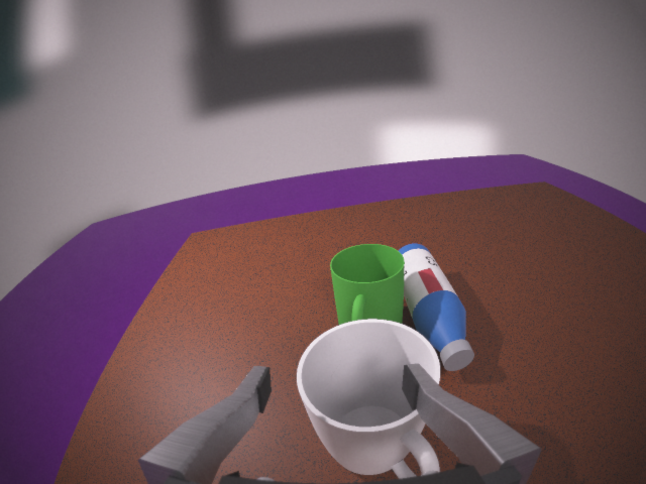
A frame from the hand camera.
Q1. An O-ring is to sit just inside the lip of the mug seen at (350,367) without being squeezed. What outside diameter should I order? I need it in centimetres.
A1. 7.5

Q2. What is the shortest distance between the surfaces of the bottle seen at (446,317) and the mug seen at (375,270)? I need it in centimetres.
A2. 0.7

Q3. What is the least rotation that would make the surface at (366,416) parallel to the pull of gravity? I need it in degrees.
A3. 90

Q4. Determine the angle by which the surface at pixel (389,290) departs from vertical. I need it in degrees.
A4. 0

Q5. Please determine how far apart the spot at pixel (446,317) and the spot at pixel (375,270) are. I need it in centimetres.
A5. 10.2

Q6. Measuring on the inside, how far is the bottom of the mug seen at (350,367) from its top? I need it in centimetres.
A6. 10.0

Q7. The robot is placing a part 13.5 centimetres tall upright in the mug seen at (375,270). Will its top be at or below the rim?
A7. no

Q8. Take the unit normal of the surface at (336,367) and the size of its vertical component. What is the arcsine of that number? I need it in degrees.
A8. 2

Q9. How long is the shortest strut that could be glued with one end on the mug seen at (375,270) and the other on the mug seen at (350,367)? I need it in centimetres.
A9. 3.9

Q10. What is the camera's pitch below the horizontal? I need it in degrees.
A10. 26

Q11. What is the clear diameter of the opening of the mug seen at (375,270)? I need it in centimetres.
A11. 7.1

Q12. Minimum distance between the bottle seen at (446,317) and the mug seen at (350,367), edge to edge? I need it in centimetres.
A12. 5.1

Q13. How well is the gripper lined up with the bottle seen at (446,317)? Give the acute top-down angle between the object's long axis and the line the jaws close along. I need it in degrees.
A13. 90

